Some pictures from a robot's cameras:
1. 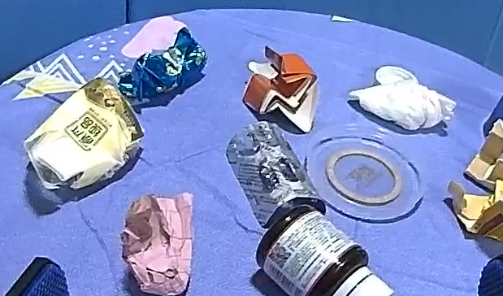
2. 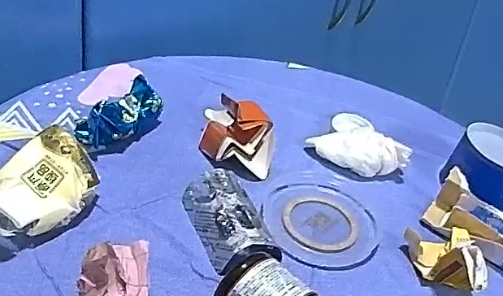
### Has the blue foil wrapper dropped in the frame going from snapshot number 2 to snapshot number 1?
no

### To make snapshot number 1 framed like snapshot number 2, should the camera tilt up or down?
up

